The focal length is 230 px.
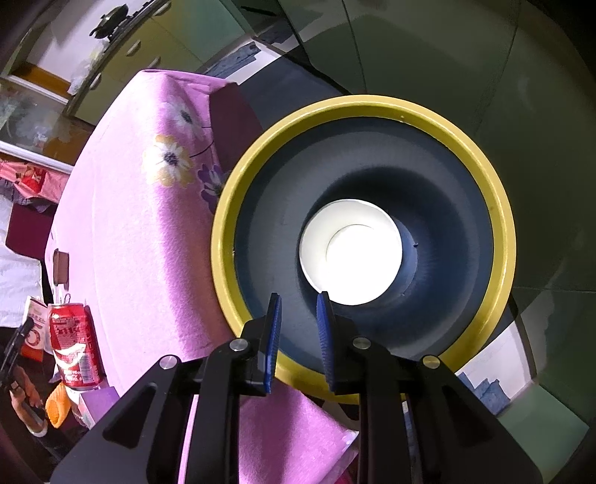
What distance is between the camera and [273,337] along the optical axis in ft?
0.284

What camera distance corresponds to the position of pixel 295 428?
0.174 meters

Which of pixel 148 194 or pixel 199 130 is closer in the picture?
pixel 148 194

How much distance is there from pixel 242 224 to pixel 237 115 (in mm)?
284

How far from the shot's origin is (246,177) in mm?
186

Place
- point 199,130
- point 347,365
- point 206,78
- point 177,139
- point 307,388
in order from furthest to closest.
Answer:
point 206,78 → point 199,130 → point 177,139 → point 307,388 → point 347,365

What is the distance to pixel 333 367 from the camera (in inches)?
2.68

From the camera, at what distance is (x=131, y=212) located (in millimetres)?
169

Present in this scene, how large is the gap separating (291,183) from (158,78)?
23.9 centimetres

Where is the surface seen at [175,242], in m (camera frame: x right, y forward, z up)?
(-0.090, 0.155, 0.002)

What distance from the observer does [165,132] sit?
7.04 inches

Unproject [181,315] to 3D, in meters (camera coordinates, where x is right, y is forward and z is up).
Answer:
(-0.079, 0.139, -0.048)

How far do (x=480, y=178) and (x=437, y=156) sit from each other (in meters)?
0.042

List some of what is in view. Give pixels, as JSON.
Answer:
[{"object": "bin", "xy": [498, 208]}]

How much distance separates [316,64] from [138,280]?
111.8 cm

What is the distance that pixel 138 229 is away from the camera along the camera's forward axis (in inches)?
6.37

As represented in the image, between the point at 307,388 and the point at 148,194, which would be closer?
the point at 307,388

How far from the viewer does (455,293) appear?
14.3cm
